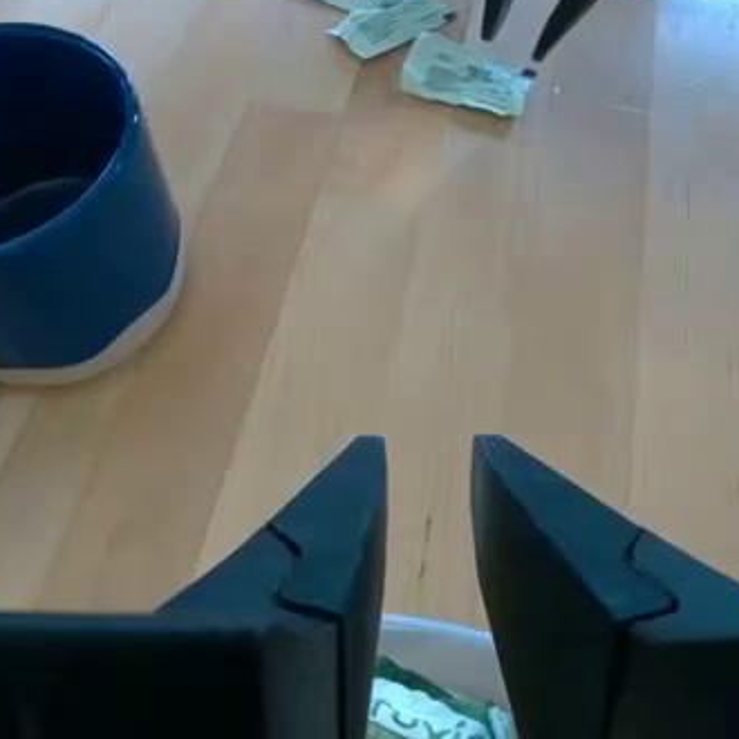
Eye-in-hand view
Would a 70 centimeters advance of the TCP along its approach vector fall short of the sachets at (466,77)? no
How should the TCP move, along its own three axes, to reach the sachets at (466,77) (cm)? Go 5.3 centimeters to the right, 5.7 centimeters up and 28.6 centimeters forward.
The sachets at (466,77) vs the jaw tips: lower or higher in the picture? In the picture, the sachets at (466,77) appears higher than the jaw tips.
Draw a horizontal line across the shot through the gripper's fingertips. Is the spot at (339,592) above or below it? In the shot, the spot at (339,592) is below the gripper's fingertips.
